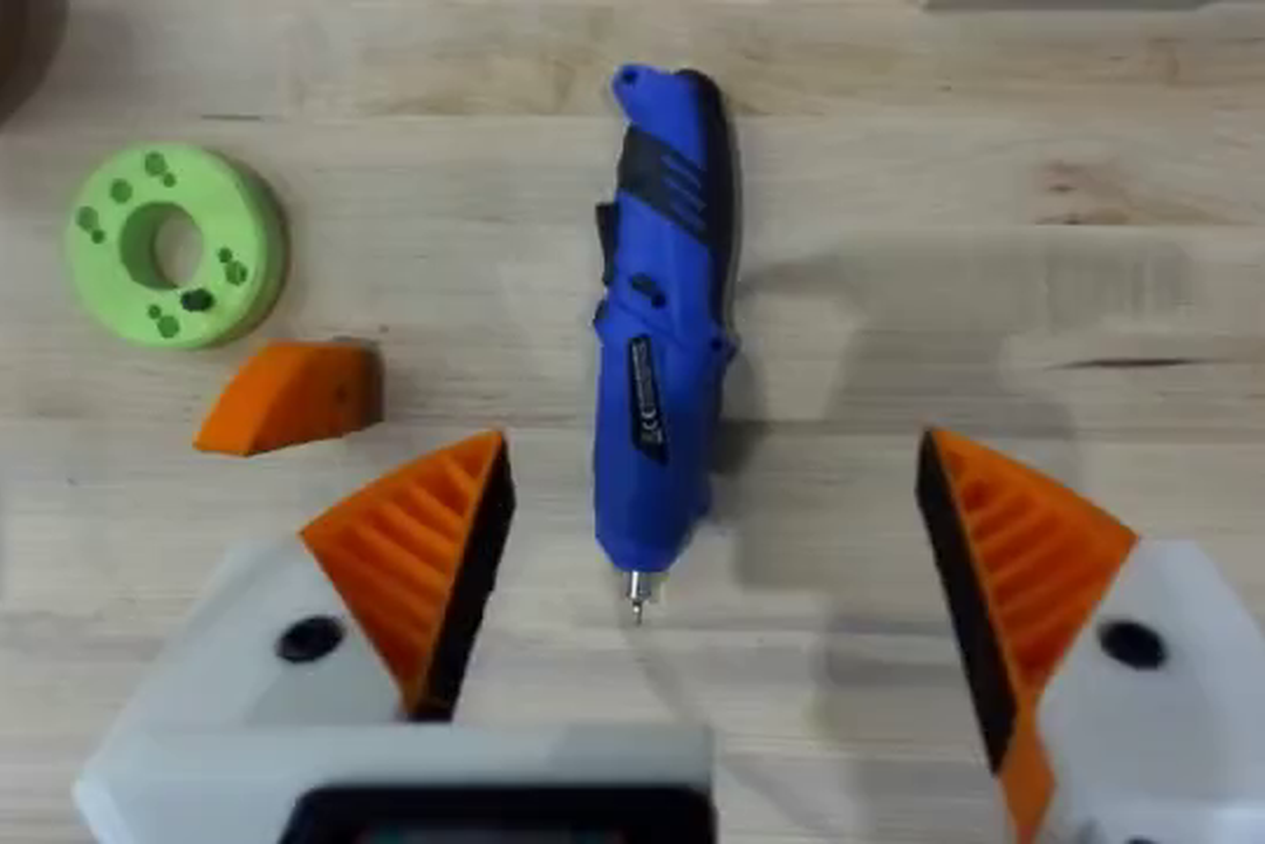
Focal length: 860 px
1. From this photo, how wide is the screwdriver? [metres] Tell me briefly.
About 0.055 m across.
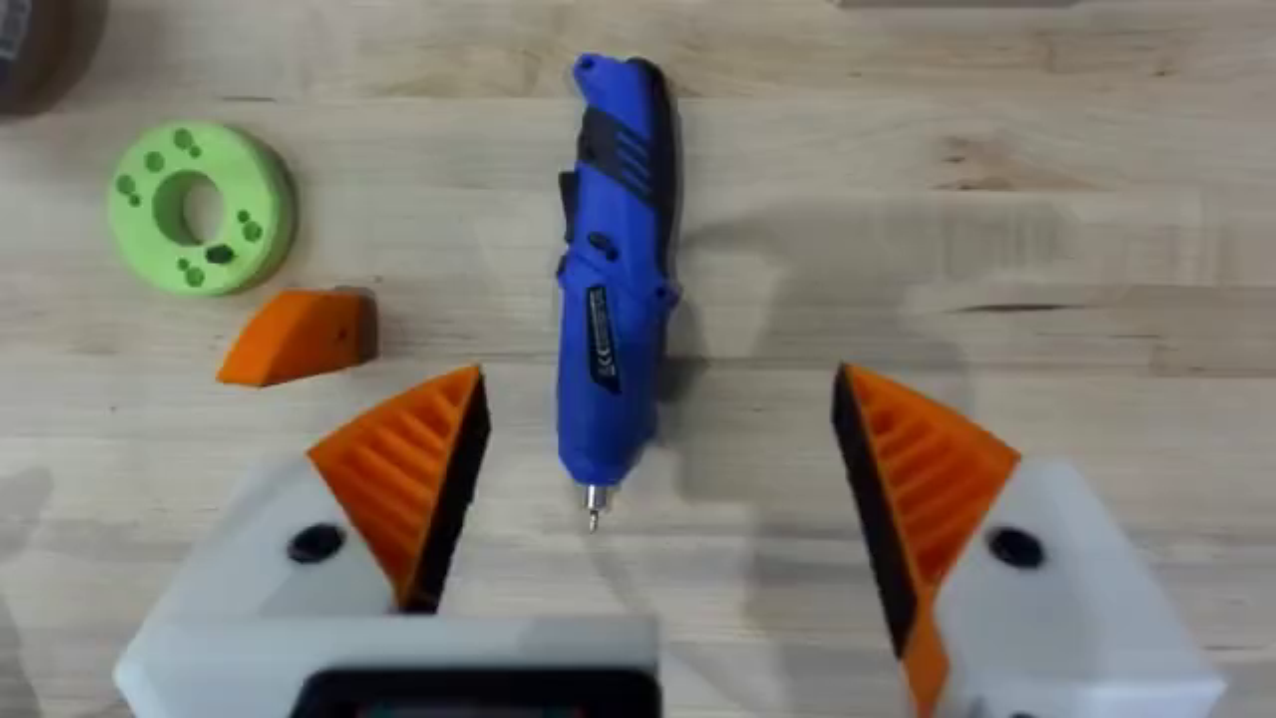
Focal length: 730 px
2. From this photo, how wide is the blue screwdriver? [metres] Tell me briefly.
About 0.056 m across.
